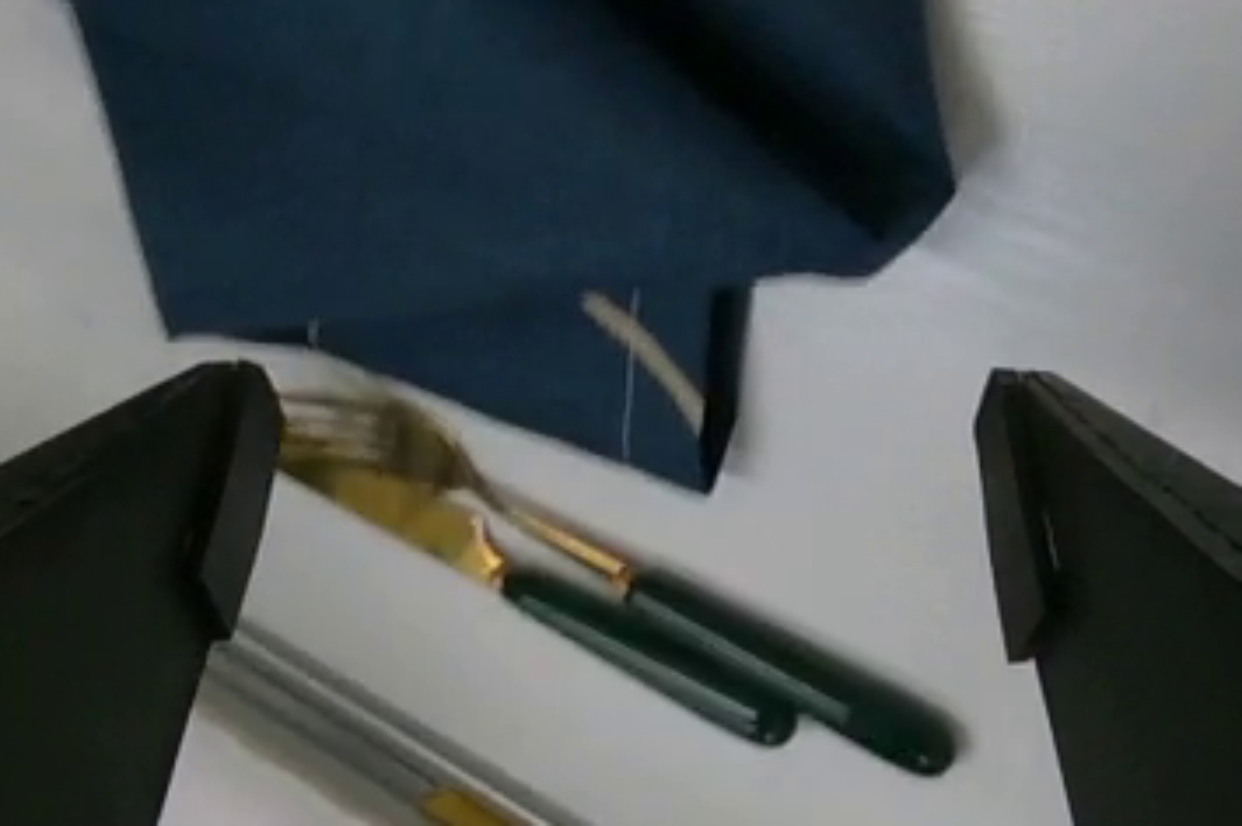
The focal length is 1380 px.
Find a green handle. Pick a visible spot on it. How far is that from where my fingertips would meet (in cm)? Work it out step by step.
Where the fingertips would meet: at (620, 397), depth: about 14.9 cm
Green handle: at (708, 687), depth: about 32.8 cm
Forward = object depth - fingertip depth = 32.8 - 14.9 = 17.9 cm
Right of the fingertips: about 1.4 cm
Down from the fingertips: about 9.3 cm
Total distance = sqrt(forward^2 + right^2 + down^2) = sqrt(17.9^2 + 1.4^2 + 9.3^2) = 20.2 cm
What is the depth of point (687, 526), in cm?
32.2
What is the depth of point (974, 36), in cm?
24.3
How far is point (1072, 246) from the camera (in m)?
0.250
